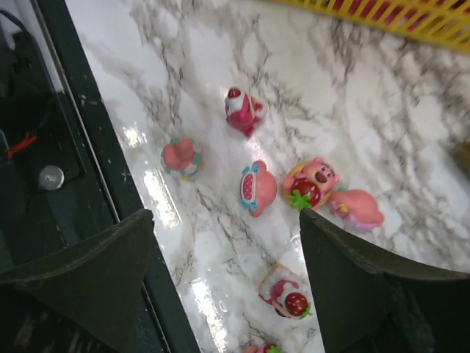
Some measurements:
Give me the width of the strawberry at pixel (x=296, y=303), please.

Width-wise, the strawberry at pixel (x=296, y=303) comes in at 0.02 meters.

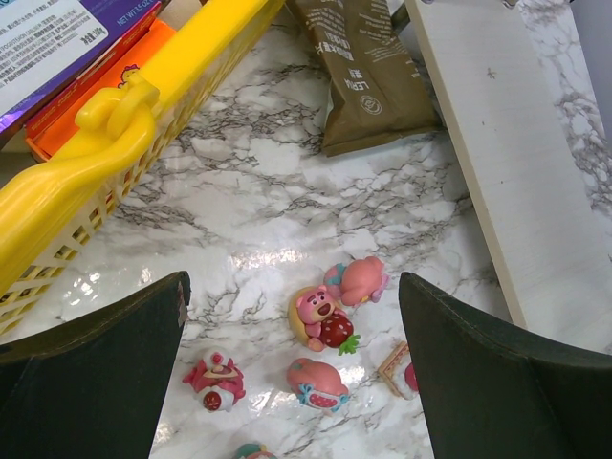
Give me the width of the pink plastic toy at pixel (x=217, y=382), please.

Width-wise, the pink plastic toy at pixel (x=217, y=382) comes in at 0.04 meters.

